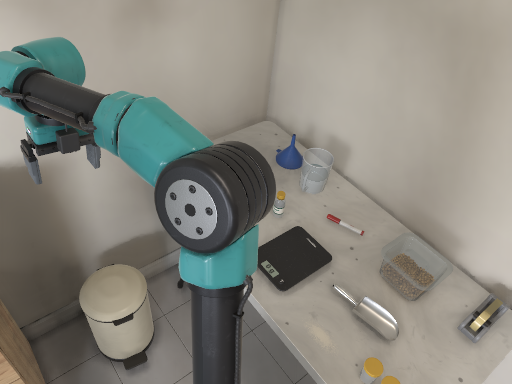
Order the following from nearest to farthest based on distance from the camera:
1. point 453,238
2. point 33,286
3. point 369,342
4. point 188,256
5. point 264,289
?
point 188,256
point 369,342
point 264,289
point 453,238
point 33,286

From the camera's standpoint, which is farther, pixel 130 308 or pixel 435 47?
pixel 130 308

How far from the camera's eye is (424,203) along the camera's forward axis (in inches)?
53.40

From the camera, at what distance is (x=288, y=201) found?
1.477 m

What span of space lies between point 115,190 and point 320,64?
905mm

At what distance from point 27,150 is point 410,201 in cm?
116.1

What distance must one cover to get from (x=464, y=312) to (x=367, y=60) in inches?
32.46

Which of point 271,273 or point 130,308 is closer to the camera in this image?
point 271,273

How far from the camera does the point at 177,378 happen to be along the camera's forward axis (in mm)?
1720

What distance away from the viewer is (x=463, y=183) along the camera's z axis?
121.4cm

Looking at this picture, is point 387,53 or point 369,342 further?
point 387,53

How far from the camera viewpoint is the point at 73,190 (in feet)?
4.800

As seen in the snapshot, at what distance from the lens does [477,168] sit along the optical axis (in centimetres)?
116.1

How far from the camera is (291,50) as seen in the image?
5.193ft

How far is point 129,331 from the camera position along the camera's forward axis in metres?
1.605

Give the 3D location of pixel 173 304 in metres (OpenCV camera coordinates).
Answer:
(-0.394, 0.537, 1.962)

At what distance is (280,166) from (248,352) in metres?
0.850

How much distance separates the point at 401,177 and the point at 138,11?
987 mm

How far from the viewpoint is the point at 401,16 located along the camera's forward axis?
3.832 ft

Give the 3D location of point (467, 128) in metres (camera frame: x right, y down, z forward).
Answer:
(0.586, -0.176, 1.139)

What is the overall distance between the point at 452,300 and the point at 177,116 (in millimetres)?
1097

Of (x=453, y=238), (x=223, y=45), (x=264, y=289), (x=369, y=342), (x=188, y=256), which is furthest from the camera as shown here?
(x=223, y=45)

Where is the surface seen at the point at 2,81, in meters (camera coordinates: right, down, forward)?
(-0.334, -0.145, 0.541)
